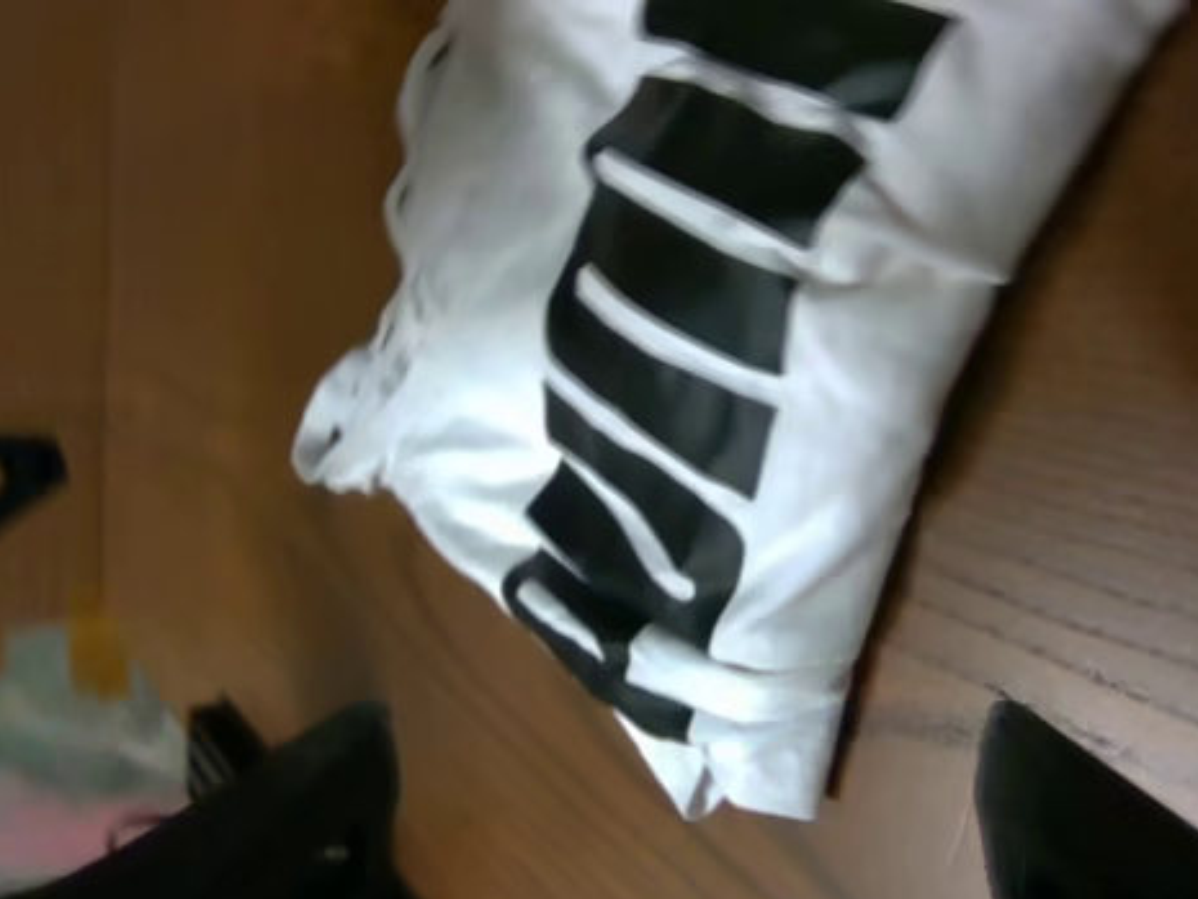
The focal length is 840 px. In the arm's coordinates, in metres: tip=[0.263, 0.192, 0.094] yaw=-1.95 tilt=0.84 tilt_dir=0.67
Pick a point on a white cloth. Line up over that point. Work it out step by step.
White cloth: pixel (647, 382)
Going straight down, the gripper lands at: (1053, 613)
Offset right in the image: about -0.073 m
Offset up in the image: about 0.047 m
Image right, in the arm's axes = (cos(yaw), sin(yaw)) = (cos(-1.95), sin(-1.95)) = (-0.370, -0.929)
Image up, in the arm's axes = (-sin(yaw), cos(yaw)) = (0.929, -0.370)
Move = offset right * image right + offset up * image up = -0.073 * (-0.370, -0.929) + 0.047 * (0.929, -0.370) = (0.071, 0.050) m
New position = tip + move = (0.263, 0.192) + (0.071, 0.050) = (0.334, 0.242) m
Distance to move = sqrt(0.071^2 + 0.050^2) = 0.087 m
Lined up before moving (within 0.02 m)? 0.087 >= 0.02, so no
